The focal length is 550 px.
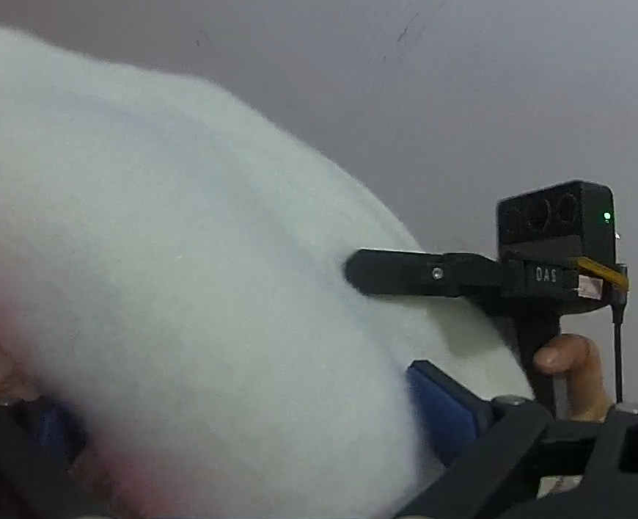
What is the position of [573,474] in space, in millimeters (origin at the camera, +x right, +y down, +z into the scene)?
(50, 41, 93)

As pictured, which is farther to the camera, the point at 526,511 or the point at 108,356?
the point at 108,356

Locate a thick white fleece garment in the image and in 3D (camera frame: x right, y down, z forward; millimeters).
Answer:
(141, 255), at (-38, -1, 113)

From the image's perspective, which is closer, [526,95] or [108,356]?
[108,356]

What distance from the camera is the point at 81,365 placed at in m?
0.11

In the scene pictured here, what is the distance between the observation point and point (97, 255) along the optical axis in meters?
0.11

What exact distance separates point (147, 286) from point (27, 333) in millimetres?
30

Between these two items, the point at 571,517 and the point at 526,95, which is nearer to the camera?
the point at 571,517

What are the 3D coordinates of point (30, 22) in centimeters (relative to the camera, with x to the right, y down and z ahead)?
(-72.6, -61.1, 117.1)

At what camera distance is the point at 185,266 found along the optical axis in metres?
0.12

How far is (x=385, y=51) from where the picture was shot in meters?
0.96

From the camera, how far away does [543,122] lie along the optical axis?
2.997 ft

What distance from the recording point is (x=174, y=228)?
0.12m

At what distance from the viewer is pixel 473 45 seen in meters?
0.91

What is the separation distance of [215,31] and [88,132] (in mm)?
1031

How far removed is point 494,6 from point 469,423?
952 millimetres

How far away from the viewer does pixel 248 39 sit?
3.382ft

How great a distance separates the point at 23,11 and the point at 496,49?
114.7cm
